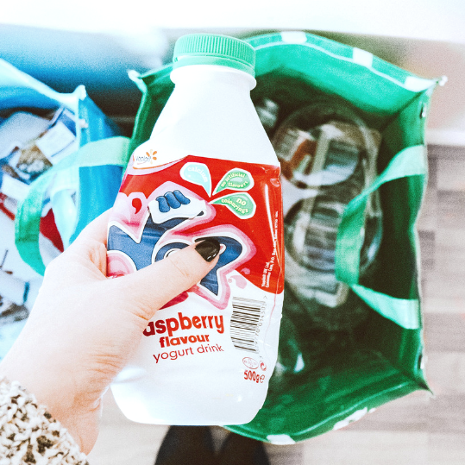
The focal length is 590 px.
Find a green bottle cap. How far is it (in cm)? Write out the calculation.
Location: (214, 52)
Edges: (173, 48), (254, 56)
Span in pixels = √((254 - 173)² + (56 - 48)²) = 81 px
Physical span ≈ 3.9 cm
Distance = focal length × physical span / span in pixels = 590 × 3.9 / 81 = 28.4 cm
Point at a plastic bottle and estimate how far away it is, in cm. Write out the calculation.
Location: (185, 209)
Edges: (199, 423), (210, 35)
Span in pixels = √((210 - 199)² + (423 - 35)²) = 388 px
Physical span ≈ 18.3 cm
Distance = focal length × physical span / span in pixels = 590 × 18.3 / 388 = 27.8 cm
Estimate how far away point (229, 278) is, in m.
0.28
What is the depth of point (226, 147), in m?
0.28
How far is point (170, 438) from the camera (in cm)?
42.6
